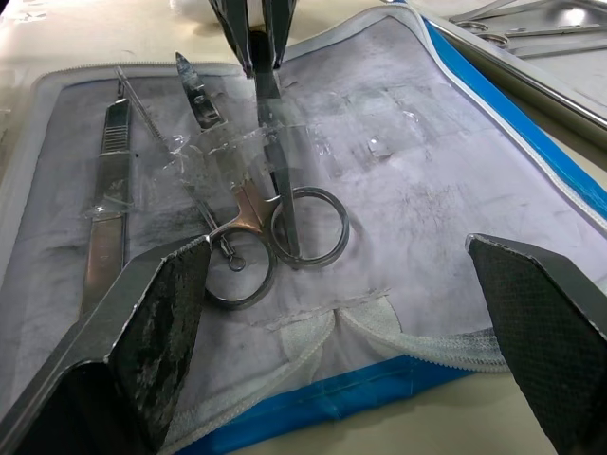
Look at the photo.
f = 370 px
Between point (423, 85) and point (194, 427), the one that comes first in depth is point (194, 427).
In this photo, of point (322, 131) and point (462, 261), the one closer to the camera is point (462, 261).
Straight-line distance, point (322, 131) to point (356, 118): 16 mm.
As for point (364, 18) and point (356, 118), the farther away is point (364, 18).
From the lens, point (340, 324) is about 87 mm away.
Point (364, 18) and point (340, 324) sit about 151 mm from each other.
